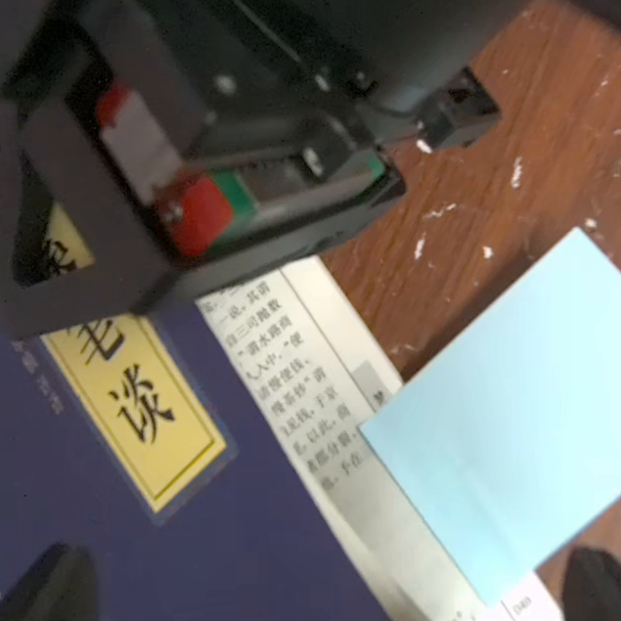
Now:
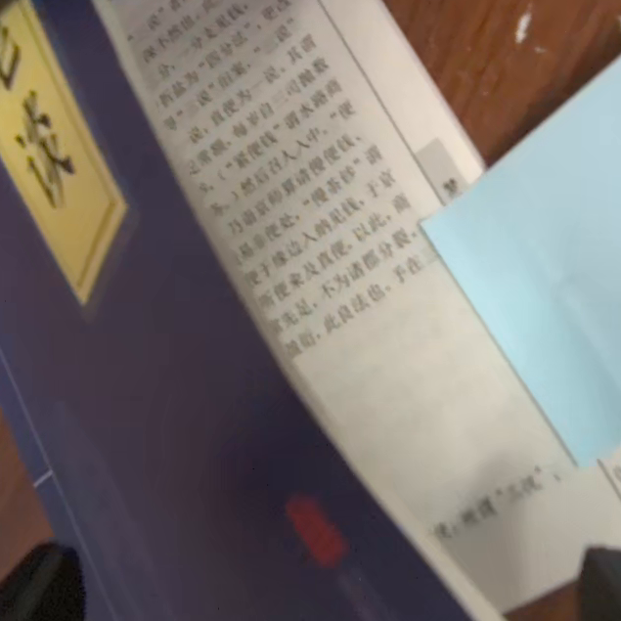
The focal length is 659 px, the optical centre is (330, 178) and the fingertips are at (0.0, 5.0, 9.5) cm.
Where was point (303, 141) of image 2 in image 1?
[263, 364]
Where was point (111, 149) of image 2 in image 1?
[215, 407]
